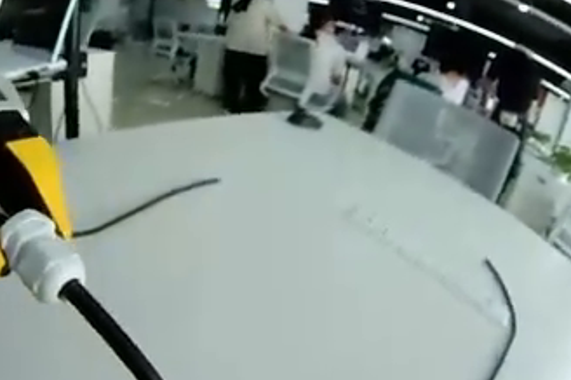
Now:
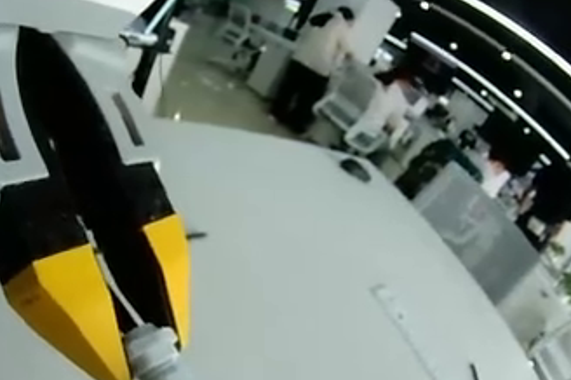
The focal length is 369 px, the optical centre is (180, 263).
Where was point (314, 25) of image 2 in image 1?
[237, 12]
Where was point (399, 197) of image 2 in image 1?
[358, 133]
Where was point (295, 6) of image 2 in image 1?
[216, 2]
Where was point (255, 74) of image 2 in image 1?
[197, 77]
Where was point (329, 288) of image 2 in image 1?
[298, 226]
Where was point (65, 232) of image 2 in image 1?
moved
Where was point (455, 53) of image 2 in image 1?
out of view
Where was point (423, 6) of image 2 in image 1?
out of view
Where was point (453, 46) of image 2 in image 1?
out of view
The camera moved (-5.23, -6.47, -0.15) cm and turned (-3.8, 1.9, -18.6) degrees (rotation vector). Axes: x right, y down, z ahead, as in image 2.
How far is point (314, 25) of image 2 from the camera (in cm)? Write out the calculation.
Match in image 1: (237, 12)
Lens distortion: too large to triangulate
Estimated depth ≈ 267.8 cm
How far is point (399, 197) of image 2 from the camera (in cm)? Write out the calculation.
Match in image 1: (358, 133)
Lens distortion: too large to triangulate
Estimated depth ≈ 96.8 cm
